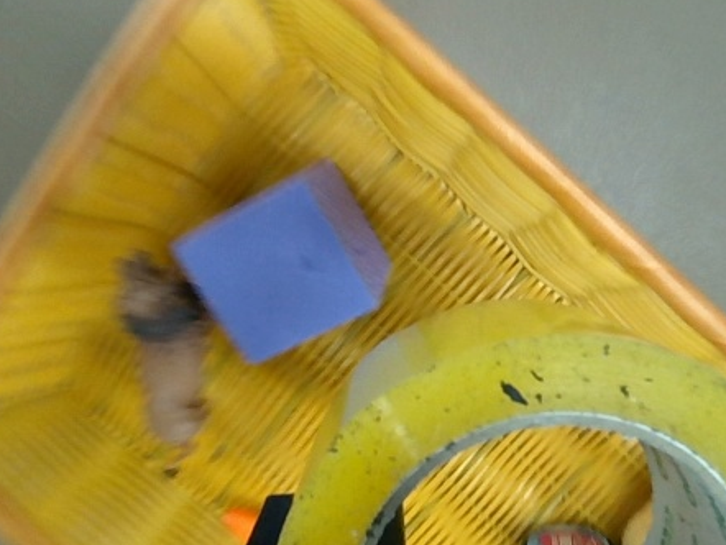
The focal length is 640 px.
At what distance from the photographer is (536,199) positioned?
0.248m

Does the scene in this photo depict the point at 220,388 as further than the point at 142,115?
Yes

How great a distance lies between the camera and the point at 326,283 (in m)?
0.254

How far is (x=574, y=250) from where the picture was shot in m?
0.258

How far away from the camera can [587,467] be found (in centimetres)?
32.1

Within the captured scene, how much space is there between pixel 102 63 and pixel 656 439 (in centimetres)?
29.7

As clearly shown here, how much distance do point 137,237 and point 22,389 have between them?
9.9cm

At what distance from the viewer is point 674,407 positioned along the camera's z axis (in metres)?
0.117

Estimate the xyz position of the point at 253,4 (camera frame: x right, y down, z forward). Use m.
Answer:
(-0.043, -0.107, 0.257)

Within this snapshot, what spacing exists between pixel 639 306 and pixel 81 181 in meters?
0.234

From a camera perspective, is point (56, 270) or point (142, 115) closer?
point (142, 115)

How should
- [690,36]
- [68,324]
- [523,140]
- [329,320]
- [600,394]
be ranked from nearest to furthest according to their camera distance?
[600,394], [523,140], [329,320], [690,36], [68,324]

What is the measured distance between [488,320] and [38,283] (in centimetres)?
22.3

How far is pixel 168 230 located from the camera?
32.2 cm

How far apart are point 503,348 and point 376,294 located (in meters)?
0.144

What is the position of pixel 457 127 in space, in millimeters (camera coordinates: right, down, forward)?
(36, -56, 245)

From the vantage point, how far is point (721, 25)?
28.2 centimetres

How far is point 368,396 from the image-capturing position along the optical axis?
12.5 cm

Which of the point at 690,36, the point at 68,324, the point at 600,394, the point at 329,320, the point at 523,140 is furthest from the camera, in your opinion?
the point at 68,324

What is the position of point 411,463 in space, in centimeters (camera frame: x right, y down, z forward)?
(0.9, 3.6, 11.9)

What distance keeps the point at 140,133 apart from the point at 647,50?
226 millimetres

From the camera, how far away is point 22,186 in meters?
0.328

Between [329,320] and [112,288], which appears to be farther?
[112,288]
